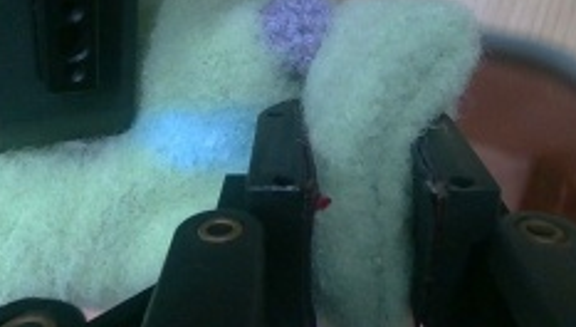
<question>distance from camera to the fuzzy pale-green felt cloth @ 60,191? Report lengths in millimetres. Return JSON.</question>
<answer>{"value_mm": 103}</answer>
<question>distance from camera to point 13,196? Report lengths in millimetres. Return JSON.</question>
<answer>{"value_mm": 101}</answer>
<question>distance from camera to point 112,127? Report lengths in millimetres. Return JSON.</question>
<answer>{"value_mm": 89}</answer>
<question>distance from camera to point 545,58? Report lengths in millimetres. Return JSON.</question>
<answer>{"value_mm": 129}</answer>
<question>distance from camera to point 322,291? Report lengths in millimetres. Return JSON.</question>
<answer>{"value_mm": 86}</answer>
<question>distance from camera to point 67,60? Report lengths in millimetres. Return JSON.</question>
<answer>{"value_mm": 81}</answer>
